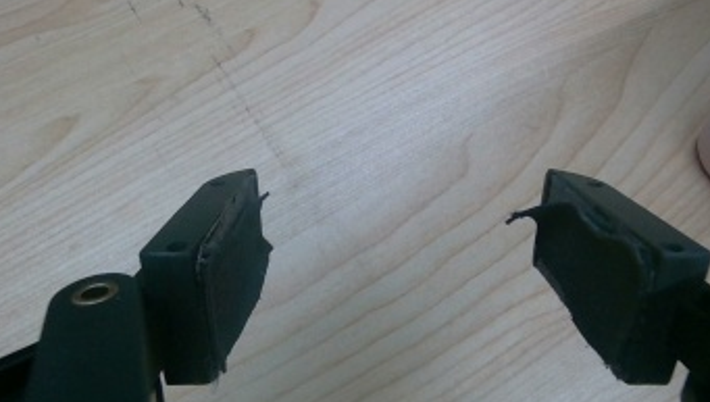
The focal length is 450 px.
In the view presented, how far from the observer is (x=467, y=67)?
20.0 cm

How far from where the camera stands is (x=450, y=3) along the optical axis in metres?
0.213

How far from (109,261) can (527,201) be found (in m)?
0.161

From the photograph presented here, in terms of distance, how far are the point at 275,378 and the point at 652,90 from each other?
7.75 inches

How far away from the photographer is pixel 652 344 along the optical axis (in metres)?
0.074

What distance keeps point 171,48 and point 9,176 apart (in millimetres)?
83

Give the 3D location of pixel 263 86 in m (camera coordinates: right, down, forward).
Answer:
(-0.039, -0.049, 0.196)

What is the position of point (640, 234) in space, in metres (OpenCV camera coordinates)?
(0.048, 0.006, 0.075)

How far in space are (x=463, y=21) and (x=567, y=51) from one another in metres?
0.049

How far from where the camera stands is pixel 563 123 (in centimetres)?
18.9

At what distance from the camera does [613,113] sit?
0.191 metres

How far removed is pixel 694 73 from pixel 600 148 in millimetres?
63

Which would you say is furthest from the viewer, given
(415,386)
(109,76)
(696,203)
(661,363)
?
(109,76)

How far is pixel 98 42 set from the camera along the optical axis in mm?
204

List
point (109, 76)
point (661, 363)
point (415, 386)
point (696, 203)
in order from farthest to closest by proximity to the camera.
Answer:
point (109, 76), point (696, 203), point (415, 386), point (661, 363)

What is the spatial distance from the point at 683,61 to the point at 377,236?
16.3 centimetres

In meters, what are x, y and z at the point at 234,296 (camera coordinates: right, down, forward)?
(-0.023, 0.018, 0.086)

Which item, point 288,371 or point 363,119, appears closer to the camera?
point 288,371

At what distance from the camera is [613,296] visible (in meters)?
0.078

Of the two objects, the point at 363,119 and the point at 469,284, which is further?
the point at 363,119

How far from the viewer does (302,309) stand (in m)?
0.162

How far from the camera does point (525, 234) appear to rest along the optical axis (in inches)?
6.76

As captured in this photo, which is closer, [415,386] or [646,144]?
[415,386]
